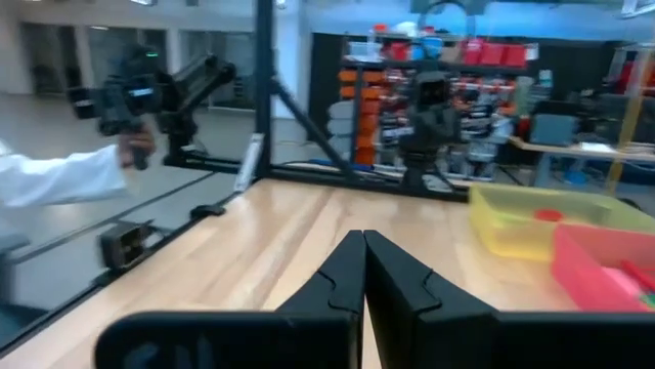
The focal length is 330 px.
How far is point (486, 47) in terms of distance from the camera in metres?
2.050

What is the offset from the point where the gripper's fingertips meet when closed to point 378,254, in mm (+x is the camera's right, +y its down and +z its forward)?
(2, -1, -24)

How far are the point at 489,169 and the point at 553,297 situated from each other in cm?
196.0

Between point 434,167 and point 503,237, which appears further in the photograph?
point 434,167

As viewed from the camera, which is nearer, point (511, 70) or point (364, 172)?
point (364, 172)

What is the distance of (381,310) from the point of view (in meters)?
0.082

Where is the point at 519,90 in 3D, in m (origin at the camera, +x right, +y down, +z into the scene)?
(1.229, -0.620, 2.129)

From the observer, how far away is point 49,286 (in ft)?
5.289

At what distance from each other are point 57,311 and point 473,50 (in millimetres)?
2308

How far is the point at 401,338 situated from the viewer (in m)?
0.067

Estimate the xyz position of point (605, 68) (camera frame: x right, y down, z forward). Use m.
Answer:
(3.184, -1.366, 3.787)

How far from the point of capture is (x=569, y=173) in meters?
3.044

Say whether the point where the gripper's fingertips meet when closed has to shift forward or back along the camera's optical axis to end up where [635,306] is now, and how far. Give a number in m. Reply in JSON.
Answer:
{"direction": "forward", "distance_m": 0.195}

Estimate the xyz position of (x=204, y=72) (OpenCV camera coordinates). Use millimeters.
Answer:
(-303, -276, 796)

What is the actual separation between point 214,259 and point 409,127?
0.365m

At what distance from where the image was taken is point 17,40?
4186 millimetres

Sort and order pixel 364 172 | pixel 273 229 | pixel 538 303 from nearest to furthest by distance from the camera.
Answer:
1. pixel 538 303
2. pixel 273 229
3. pixel 364 172

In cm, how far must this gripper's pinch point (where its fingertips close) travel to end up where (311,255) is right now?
37.8

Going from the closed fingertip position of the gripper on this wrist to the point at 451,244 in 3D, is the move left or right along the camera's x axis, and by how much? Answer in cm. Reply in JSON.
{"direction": "right", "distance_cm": 18.8}

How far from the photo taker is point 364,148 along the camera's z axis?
2785 mm

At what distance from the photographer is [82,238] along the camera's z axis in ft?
6.801

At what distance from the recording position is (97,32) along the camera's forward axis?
433.0cm

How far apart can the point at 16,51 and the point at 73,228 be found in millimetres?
3651

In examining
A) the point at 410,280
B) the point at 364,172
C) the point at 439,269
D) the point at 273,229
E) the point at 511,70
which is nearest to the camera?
the point at 410,280

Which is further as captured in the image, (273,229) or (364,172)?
(364,172)

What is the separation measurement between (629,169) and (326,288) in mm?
3341

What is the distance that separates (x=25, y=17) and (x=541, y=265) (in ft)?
19.613
